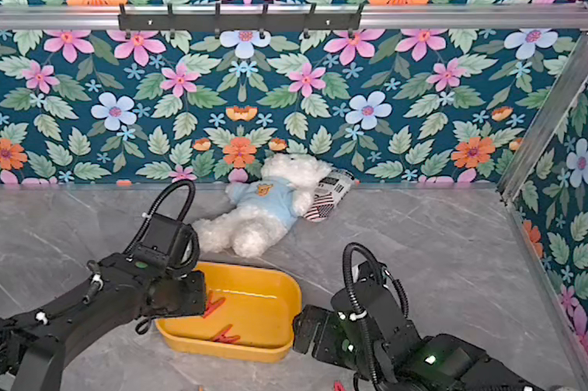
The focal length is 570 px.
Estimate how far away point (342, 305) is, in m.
0.632
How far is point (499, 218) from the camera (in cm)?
117.7
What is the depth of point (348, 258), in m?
0.636
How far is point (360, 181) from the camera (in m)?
1.251
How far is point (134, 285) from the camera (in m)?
0.672
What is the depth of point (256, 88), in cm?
107.8
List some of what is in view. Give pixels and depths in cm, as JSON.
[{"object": "black hook rail", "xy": [172, 22], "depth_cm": 94.1}]
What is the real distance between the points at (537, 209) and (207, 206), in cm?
68.3
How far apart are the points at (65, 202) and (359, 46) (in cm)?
67.0
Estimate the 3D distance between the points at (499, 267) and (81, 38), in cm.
88.5
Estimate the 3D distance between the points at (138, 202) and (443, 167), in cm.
66.1
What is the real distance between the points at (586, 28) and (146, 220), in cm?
81.0
